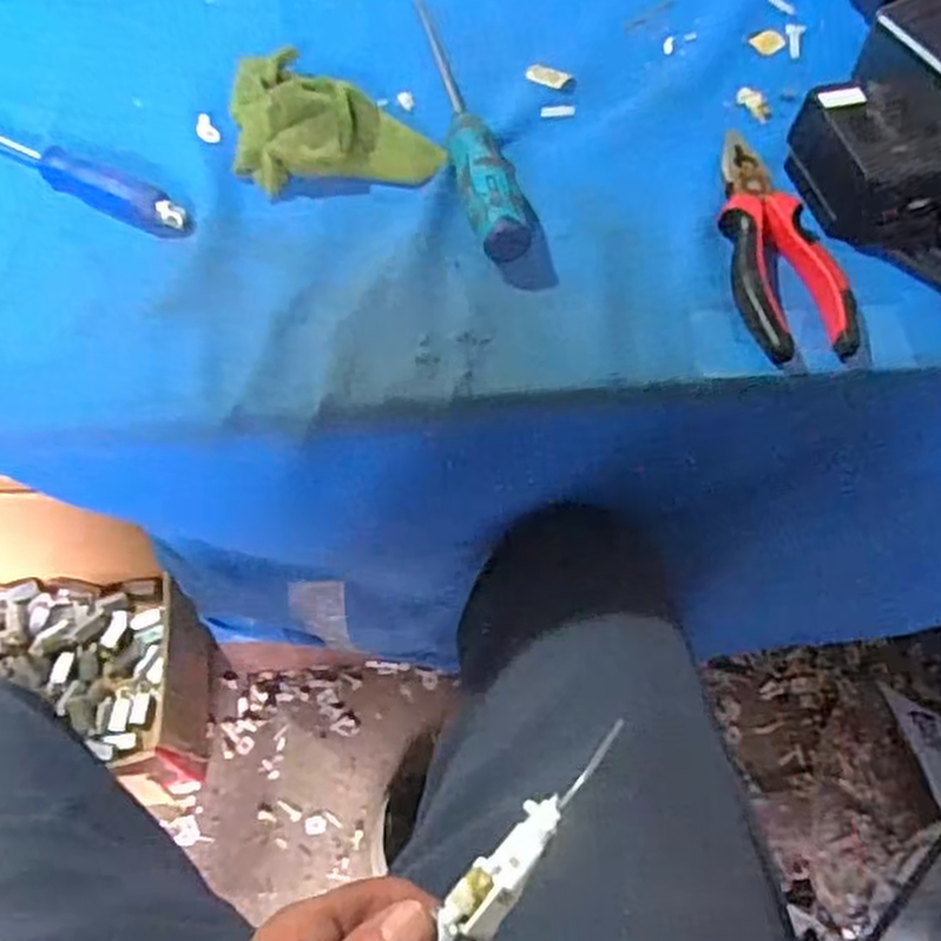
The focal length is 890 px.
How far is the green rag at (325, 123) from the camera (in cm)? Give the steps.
Opposite edges: (234, 157), (446, 155)
Physical size parallel to the image plane ≈ 12.1 cm
Apparent size = √((446 - 234)² + (157 - 155)²) = 212 px
Depth = focal length × physical size / apparent size = 890 × 12.1 / 212 = 50.8 cm
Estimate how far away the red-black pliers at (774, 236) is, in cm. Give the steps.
Opposite edges: (729, 133), (845, 363)
Physical size parallel to the image plane ≈ 14.0 cm
Apparent size = √((845 - 729)² + (363 - 133)²) = 258 px
Depth = focal length × physical size / apparent size = 890 × 14.0 / 258 = 48.3 cm
